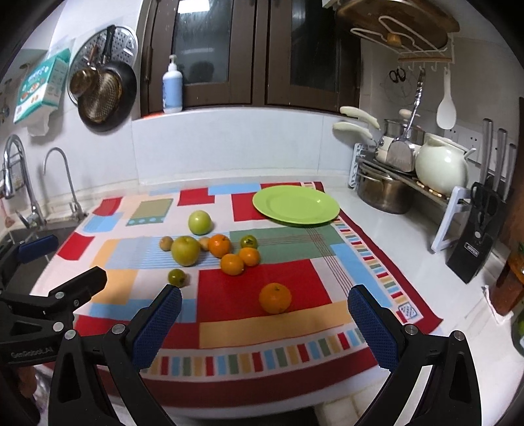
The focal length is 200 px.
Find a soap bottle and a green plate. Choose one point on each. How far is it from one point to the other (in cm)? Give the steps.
Soap bottle: at (172, 80), depth ≈ 41.3 cm
Green plate: at (284, 203), depth ≈ 52.5 cm
Gap in the image plane ≈ 46.7 cm
Depth gap = 52.5 - 41.3 = 11.2 cm
Total distance = √(gap in the image plane² + depth gap²) = √(46.7² + 11.2²) = 48.0 cm
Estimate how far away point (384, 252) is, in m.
0.362
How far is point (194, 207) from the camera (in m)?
0.501
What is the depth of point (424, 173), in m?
0.353
